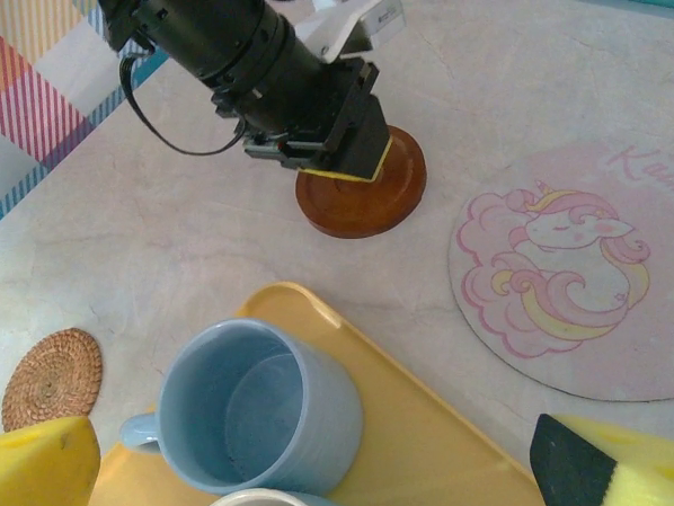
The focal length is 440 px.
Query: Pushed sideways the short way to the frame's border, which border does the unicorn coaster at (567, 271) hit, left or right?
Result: Right.
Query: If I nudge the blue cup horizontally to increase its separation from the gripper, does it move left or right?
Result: Left.
